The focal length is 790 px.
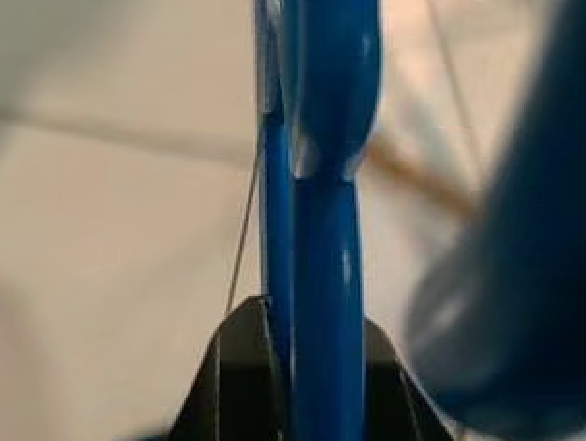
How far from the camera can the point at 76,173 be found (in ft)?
2.13

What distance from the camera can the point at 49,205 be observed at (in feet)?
2.13

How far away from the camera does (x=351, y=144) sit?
6.4 centimetres

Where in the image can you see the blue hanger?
(322, 43)

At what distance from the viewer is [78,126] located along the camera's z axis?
2.127ft

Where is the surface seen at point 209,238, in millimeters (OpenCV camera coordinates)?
(-74, 16, 692)

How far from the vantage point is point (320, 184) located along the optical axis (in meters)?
0.07

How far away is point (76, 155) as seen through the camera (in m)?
0.65

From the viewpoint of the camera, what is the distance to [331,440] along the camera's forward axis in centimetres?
6.9

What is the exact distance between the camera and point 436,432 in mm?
77

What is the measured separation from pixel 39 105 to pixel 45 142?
0.107ft

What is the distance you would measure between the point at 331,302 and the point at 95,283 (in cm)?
63.3

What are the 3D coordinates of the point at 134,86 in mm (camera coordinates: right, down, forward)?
(-136, -115, 658)
